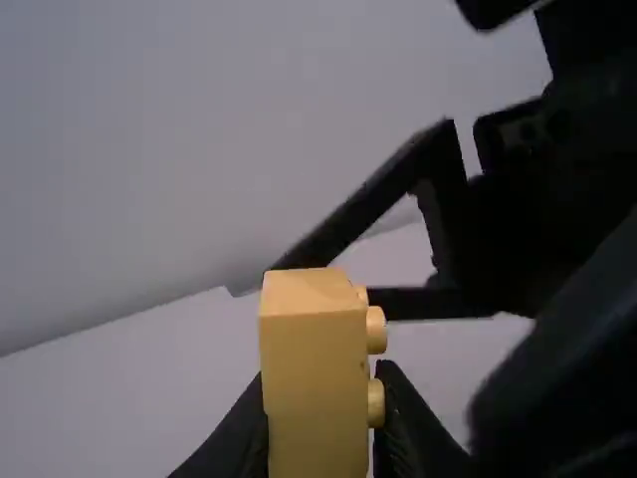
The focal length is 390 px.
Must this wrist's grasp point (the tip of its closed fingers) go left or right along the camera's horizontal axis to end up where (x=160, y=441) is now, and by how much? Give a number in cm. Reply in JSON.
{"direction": "left", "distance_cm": 13.5}

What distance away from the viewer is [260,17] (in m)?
0.385

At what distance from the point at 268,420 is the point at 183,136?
384 millimetres

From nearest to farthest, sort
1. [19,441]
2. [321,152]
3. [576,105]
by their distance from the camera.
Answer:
[576,105], [19,441], [321,152]

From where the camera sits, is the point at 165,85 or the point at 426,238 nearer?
the point at 165,85

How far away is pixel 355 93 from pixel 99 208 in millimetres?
320

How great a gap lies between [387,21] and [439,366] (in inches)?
15.58

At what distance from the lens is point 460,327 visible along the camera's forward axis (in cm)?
42.7

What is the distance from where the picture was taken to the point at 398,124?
0.542 metres

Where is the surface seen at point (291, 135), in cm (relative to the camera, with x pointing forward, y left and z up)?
(46.4, 4.3, 12.8)

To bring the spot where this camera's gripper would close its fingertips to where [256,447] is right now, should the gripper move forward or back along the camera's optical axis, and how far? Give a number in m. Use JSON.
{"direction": "back", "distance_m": 0.033}

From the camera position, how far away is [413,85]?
52.4 cm

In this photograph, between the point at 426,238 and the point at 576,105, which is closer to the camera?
the point at 576,105

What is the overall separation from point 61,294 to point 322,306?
0.440m

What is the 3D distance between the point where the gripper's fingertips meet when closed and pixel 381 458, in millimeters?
21

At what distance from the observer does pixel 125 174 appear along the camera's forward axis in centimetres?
38.8

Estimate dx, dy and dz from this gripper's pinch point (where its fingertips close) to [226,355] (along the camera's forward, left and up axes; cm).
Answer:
(29.3, 10.1, -7.8)

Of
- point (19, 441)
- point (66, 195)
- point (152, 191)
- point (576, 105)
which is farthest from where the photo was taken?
point (152, 191)

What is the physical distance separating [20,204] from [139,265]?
0.126 meters

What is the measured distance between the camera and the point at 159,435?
0.314 meters

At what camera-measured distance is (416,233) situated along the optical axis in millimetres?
595

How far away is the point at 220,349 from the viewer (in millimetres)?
394

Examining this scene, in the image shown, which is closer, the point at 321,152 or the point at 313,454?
the point at 313,454

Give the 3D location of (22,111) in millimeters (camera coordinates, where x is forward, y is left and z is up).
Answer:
(322, 255, 110)

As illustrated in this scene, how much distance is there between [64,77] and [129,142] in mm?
73

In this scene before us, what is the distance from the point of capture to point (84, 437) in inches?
12.30

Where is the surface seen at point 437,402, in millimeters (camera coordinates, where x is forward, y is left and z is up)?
(346, -99, -143)
